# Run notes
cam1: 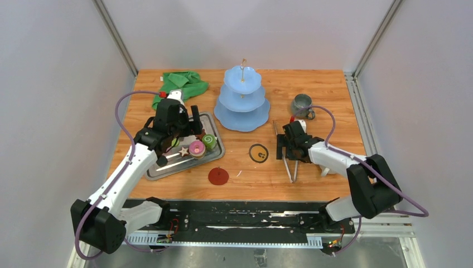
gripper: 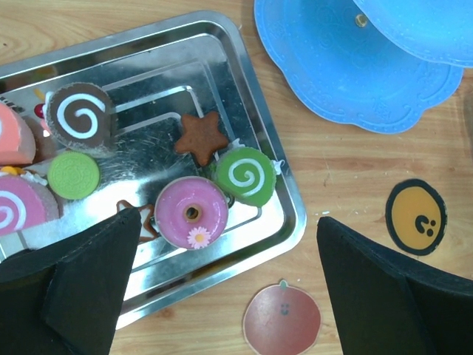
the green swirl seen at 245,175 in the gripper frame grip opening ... 6 centimetres
